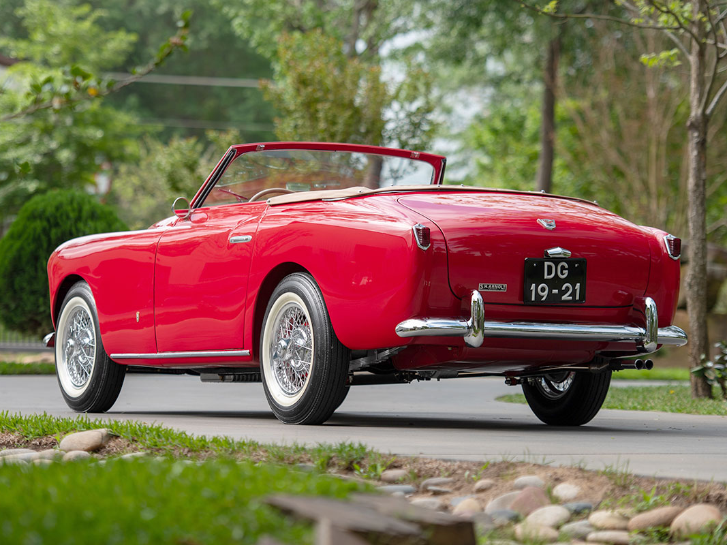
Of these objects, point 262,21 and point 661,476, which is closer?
point 661,476

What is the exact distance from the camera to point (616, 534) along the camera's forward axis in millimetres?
6530

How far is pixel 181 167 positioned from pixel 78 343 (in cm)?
2810

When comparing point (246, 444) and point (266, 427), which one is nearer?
point (246, 444)

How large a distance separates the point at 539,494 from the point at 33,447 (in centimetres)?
355

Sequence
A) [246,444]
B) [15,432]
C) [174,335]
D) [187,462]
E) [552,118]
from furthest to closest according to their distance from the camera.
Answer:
1. [552,118]
2. [174,335]
3. [15,432]
4. [246,444]
5. [187,462]

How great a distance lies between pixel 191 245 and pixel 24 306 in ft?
54.5

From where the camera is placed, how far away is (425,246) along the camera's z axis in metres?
9.83

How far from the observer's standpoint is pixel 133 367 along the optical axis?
14816 millimetres

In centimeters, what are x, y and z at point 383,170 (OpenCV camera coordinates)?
(15, -74, 1462)

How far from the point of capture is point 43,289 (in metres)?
28.7

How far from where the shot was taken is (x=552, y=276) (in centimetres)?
1047

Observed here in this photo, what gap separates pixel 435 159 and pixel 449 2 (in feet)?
101

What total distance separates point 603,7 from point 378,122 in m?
9.17

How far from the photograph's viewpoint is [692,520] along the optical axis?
6.62 meters

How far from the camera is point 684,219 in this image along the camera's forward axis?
144ft

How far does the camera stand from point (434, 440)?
9.96m

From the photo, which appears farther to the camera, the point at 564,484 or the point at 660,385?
the point at 660,385

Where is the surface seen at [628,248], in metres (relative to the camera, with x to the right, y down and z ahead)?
(1.43, -0.13, 10.86)

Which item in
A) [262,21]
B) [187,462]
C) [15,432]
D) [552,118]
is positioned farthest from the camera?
[262,21]

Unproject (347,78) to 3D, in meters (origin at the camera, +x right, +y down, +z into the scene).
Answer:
(-0.28, -3.50, 36.41)

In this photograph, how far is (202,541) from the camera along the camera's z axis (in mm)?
4807

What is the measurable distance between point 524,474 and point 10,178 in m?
6.85
